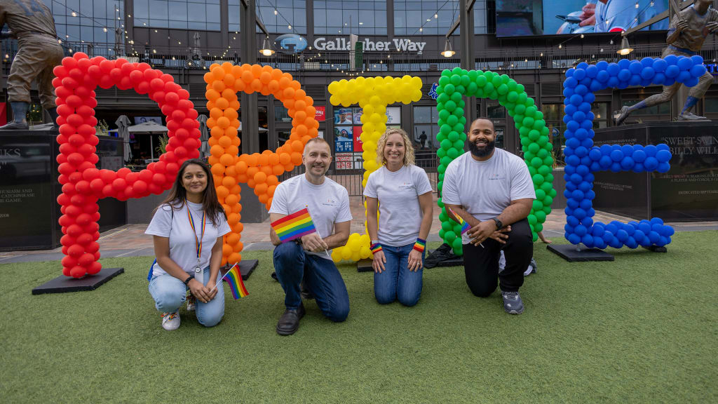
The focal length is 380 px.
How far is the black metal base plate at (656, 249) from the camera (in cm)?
452.7
